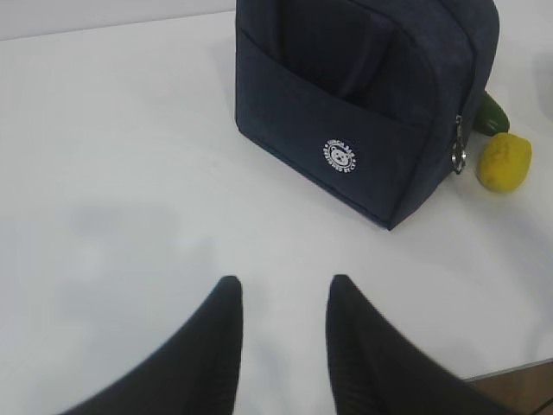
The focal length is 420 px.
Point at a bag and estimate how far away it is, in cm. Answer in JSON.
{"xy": [371, 95], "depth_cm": 32.3}
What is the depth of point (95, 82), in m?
0.540
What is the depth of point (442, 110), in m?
0.298
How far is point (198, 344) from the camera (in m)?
0.082
